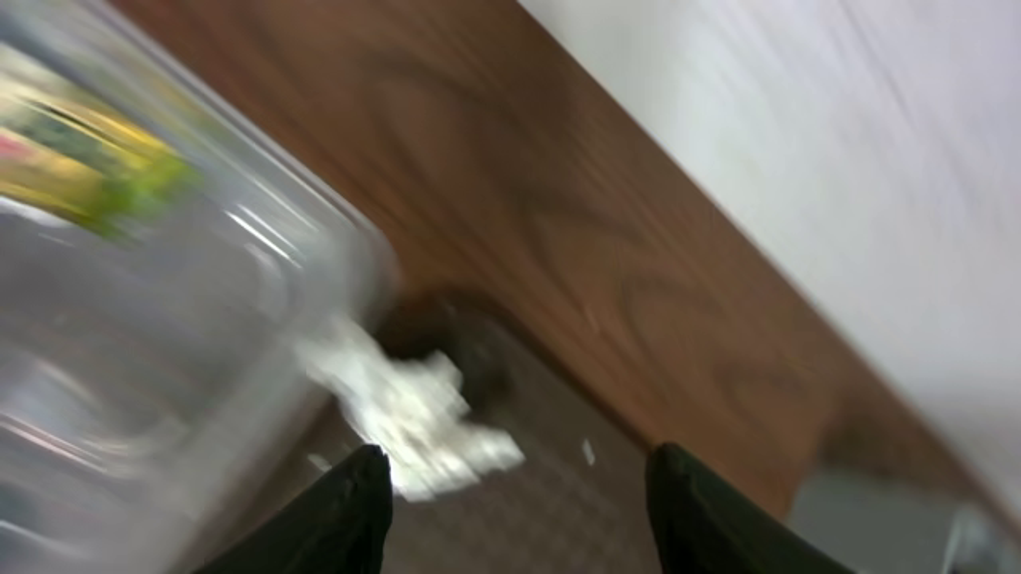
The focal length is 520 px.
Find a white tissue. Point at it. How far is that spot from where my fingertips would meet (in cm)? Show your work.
Where the fingertips would meet: pixel (508, 470), depth ≈ 9.5 cm
White tissue: pixel (402, 404), depth ≈ 25.1 cm
Forward = object depth − fingertip depth = 25.1 − 9.5 = 15.6 cm
Right of the fingertips ≈ -5.3 cm
Down from the fingertips ≈ 2.3 cm
Distance = √(forward² + right² + down²) = √(15.6² + (-5.3)² + 2.3²) = 16.6 cm
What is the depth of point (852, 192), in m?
0.32
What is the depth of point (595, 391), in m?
0.33
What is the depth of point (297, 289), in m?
0.25
